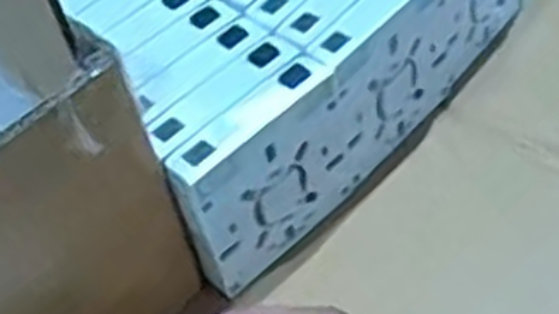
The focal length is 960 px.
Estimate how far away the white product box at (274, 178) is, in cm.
45.1
